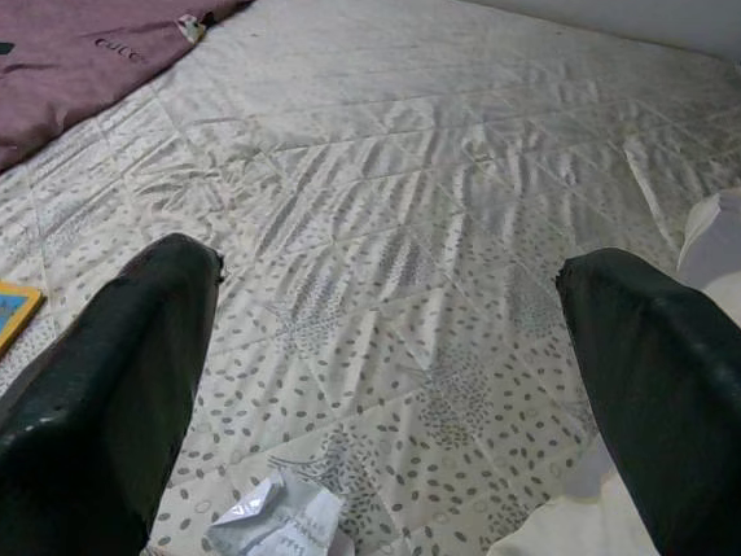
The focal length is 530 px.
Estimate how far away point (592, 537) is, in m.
0.35
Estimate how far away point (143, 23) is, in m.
0.92
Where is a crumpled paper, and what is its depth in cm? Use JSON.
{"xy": [277, 520], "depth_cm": 37.6}
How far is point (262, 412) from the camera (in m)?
0.45
